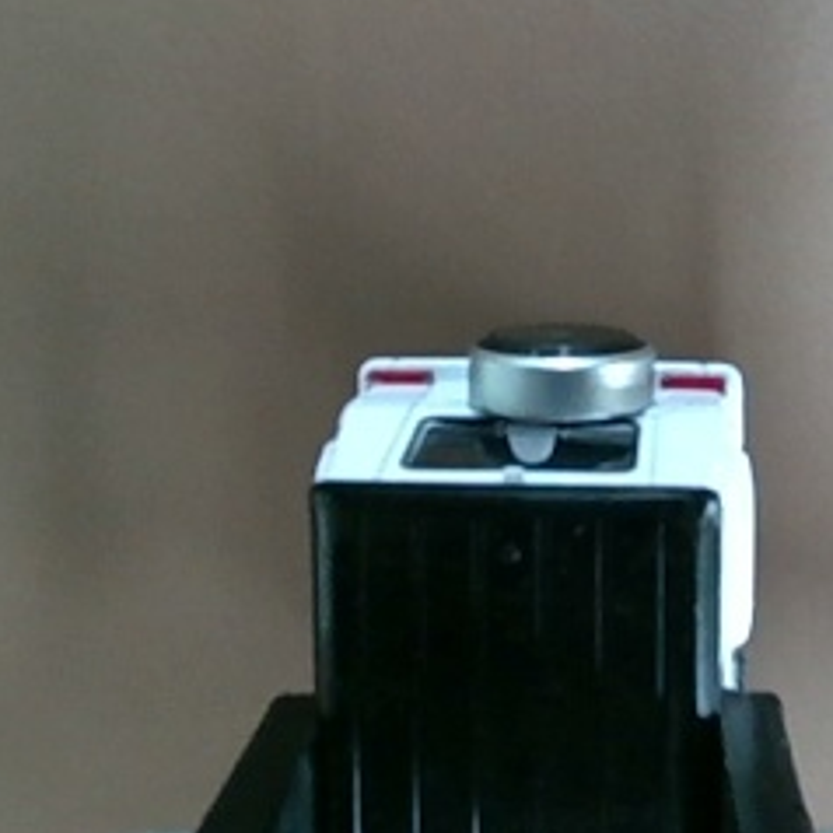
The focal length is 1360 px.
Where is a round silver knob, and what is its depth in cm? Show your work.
Position in the image: (537, 376)
Opposite edges: (470, 374), (652, 374)
Apparent size = 652 - 470 = 182 px
True size ≈ 2.0 cm
Depth = focal length * true size / apparent size = 1360 * 2.0 / 182 = 14.9 cm
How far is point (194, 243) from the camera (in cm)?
19.0
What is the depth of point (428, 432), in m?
0.146
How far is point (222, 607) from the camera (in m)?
0.195
